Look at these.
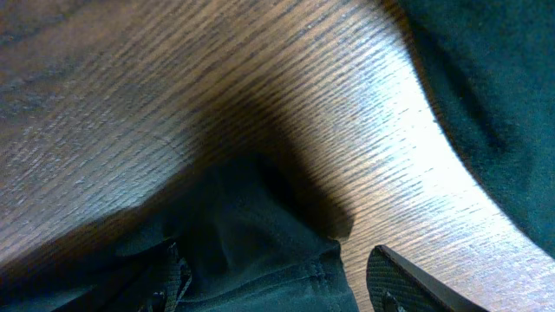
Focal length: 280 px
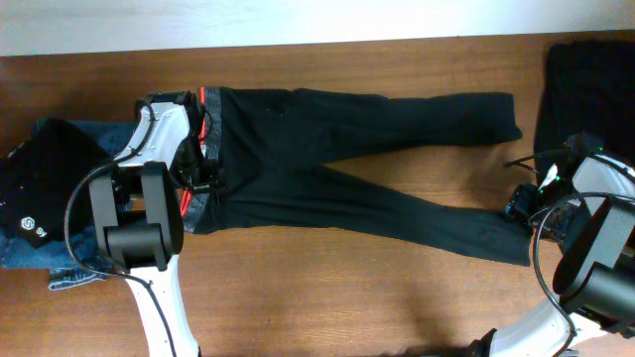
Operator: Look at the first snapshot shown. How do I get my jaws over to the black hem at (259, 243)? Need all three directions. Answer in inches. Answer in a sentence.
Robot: Relative to the jaws and in their own frame, the black hem at (259, 243) is 0.2 in to the left, 0.2 in up and 0.1 in forward.
